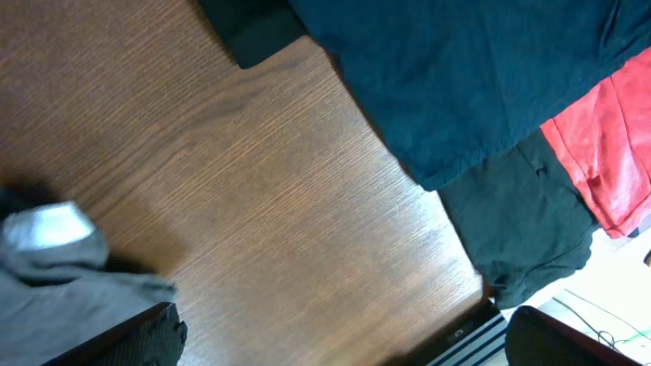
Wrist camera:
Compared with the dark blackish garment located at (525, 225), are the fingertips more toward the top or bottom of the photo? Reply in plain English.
The fingertips are closer to the bottom edge than the dark blackish garment located at (525, 225).
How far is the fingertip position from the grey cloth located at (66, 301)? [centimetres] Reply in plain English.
The gap between the jaw tips and the grey cloth located at (66, 301) is about 26.2cm.
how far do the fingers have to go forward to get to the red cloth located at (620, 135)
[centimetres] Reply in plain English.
In the pointing direction, the distance still to close between the jaws and the red cloth located at (620, 135) is 23.9cm.
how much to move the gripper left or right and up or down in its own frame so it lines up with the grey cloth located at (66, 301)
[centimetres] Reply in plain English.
Aligning the claw with the grey cloth located at (66, 301) in the gripper frame takes 20.4cm to the left and 10.7cm down.
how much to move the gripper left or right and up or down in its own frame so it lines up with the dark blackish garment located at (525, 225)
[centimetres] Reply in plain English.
The alignment correction needed for the dark blackish garment located at (525, 225) in the tool frame is 17.7cm to the right and 9.9cm down.
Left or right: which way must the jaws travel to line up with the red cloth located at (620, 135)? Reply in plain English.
With respect to the fingers, the red cloth located at (620, 135) is located on the right.
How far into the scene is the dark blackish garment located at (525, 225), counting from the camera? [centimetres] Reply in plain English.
The dark blackish garment located at (525, 225) lies at roughly 34.2cm from the camera.
